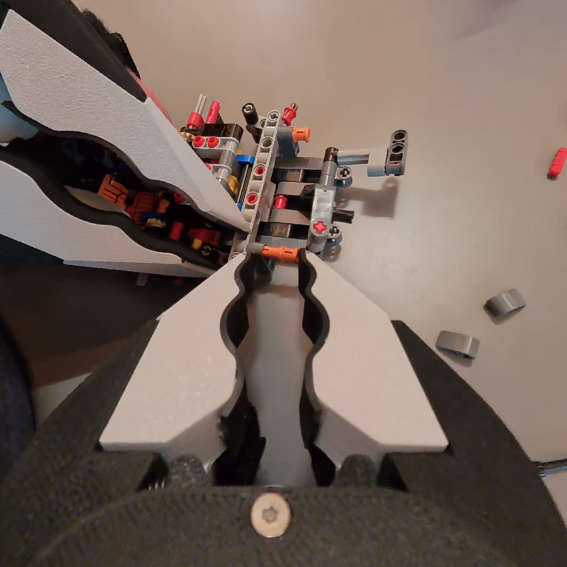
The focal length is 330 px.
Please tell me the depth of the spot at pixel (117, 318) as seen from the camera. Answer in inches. 7.1 in
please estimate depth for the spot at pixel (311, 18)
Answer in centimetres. 23.7 cm
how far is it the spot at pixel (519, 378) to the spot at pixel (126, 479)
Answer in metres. 0.147 m
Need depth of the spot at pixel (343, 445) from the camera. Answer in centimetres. 6.9 cm
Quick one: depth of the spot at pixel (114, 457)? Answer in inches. 2.3 in
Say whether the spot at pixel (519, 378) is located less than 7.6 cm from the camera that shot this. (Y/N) N
